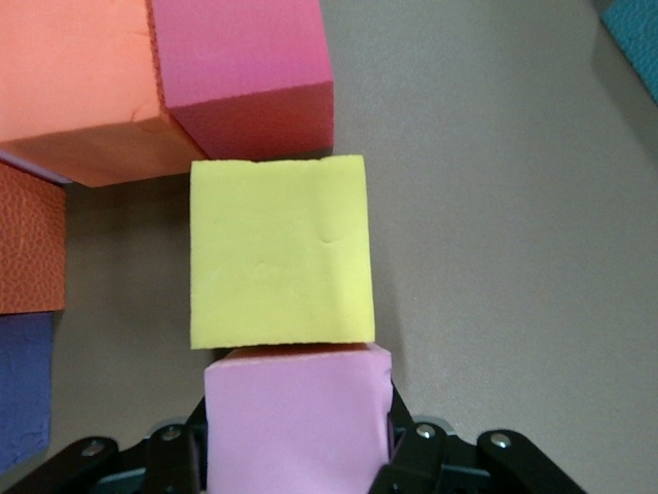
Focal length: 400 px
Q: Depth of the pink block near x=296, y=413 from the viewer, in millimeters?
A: 120 mm
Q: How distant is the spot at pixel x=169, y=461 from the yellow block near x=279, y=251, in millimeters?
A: 65 mm
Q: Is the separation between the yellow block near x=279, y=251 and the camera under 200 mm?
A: yes
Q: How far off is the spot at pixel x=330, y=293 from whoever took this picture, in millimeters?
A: 128 mm
